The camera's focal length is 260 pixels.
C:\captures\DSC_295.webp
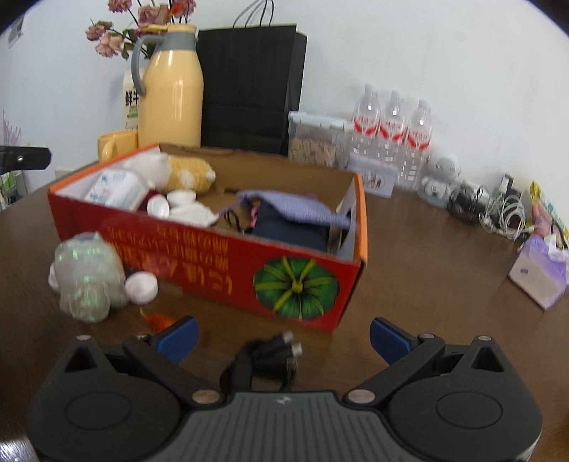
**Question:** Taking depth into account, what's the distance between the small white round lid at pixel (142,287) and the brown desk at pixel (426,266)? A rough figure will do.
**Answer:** 32 centimeters

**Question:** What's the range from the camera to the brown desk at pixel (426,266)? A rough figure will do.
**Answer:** 30 centimeters

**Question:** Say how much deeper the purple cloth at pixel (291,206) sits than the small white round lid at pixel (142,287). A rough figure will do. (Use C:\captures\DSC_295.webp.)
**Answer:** 6 centimeters

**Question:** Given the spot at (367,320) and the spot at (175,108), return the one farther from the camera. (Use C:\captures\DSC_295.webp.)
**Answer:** The spot at (175,108)

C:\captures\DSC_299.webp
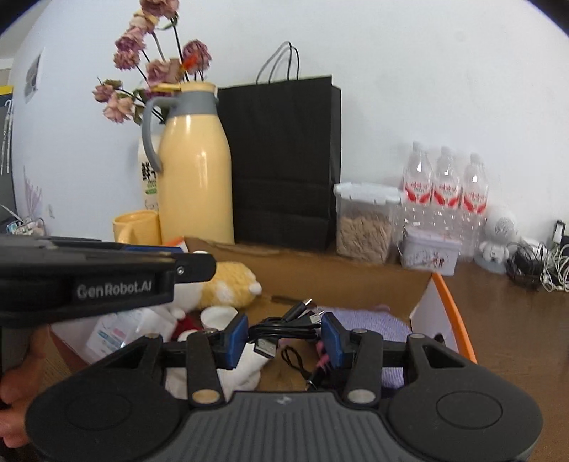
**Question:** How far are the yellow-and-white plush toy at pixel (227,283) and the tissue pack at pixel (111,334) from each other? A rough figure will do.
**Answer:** 14 centimeters

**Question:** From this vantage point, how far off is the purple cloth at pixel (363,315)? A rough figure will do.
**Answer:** 24 centimeters

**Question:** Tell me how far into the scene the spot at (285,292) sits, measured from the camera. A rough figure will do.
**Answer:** 33 centimeters

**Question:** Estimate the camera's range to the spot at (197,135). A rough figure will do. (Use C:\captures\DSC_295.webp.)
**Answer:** 49 centimeters

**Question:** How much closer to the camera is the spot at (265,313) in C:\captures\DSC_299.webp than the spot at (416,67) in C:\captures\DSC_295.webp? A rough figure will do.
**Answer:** 13 centimeters

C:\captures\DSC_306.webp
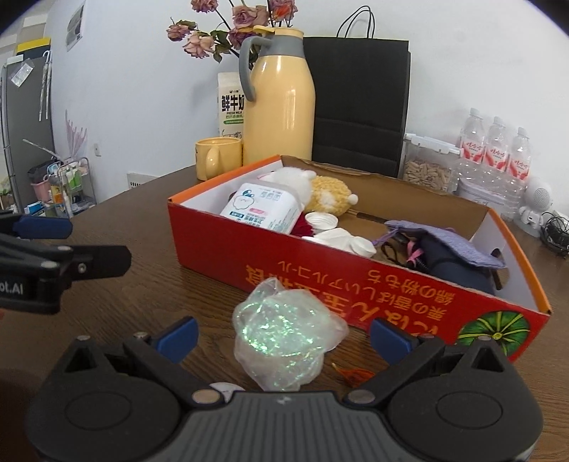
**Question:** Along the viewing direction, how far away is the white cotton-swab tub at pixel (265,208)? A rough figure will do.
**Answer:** 23 centimeters

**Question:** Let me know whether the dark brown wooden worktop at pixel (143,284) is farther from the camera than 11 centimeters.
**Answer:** Yep

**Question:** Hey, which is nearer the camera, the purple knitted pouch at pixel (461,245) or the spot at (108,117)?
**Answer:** The purple knitted pouch at pixel (461,245)

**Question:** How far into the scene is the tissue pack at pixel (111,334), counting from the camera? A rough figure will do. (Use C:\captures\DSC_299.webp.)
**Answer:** 17 centimeters

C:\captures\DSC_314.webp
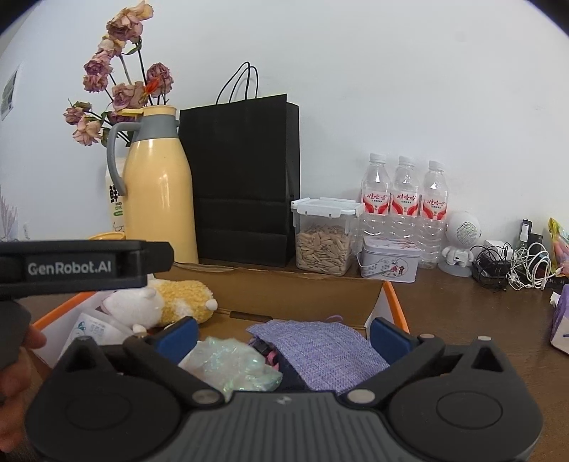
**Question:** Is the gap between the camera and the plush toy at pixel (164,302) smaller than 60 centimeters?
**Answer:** Yep

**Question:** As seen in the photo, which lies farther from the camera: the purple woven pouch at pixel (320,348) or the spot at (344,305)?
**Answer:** The spot at (344,305)

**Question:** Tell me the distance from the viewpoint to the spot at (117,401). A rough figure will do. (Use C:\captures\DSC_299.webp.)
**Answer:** 5 centimeters

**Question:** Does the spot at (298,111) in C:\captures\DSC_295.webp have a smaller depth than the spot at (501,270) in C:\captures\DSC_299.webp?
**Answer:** Nope

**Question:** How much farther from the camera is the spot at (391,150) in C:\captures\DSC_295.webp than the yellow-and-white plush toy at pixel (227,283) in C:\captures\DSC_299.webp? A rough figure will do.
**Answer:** 24 centimeters

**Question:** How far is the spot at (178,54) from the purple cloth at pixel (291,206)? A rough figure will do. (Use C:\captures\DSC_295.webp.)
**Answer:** 41 centimeters

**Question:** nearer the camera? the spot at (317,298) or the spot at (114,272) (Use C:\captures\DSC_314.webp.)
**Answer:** The spot at (114,272)

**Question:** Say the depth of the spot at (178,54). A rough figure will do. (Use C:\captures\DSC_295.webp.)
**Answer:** 36 centimeters

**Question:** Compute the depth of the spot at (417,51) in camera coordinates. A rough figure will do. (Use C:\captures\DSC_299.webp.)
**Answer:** 38 centimeters

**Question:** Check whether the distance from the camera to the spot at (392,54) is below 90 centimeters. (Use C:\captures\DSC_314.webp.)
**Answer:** Yep

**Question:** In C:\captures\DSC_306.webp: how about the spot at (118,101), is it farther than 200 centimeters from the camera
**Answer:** Nope

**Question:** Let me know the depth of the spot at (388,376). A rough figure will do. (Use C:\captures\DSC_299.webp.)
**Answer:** 15 centimeters

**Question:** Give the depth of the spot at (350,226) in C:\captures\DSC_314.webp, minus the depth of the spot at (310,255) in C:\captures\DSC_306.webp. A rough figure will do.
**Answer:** 26 centimeters

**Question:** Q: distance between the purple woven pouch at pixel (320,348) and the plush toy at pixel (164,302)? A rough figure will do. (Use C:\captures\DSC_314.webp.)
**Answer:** 18 centimeters

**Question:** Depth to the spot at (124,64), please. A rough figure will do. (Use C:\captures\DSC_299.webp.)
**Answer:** 41 centimeters

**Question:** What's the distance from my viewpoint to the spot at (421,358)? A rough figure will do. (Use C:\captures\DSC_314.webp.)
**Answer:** 7 centimeters

